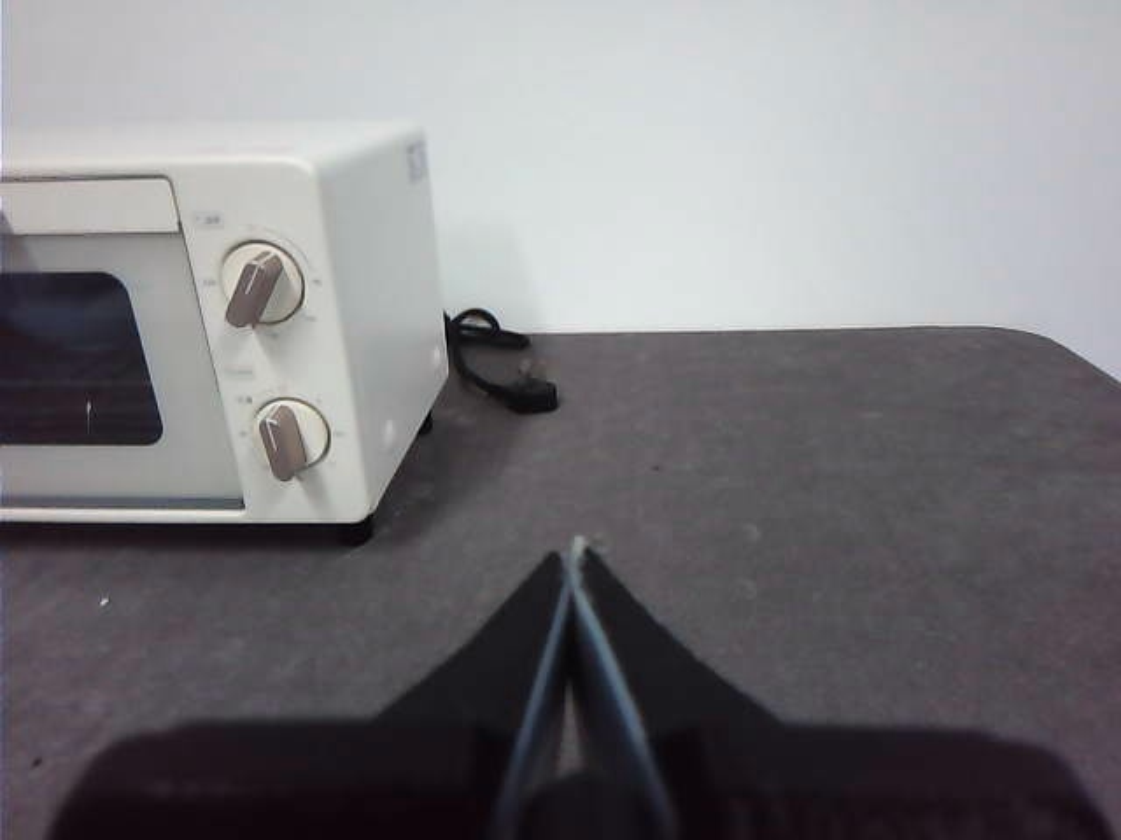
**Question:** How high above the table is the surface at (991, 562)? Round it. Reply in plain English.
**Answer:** Its height is 0 in.

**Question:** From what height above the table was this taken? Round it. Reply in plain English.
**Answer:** It's 9 in up.

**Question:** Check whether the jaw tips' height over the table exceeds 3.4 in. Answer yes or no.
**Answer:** Yes

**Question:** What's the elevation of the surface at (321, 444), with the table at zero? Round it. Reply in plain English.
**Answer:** Its height is 3 in.

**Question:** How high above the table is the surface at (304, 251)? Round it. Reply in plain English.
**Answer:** It's 7 in up.

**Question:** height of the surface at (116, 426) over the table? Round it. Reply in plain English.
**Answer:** It's 3 in up.

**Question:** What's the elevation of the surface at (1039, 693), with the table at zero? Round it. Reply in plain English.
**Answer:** Its height is 0 in.

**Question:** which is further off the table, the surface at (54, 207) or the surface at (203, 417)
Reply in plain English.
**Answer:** It's the surface at (54, 207).

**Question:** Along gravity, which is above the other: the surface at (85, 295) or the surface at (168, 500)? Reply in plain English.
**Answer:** It's the surface at (85, 295).

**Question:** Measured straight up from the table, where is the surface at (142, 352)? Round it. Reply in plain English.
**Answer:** Its height is 5 in.

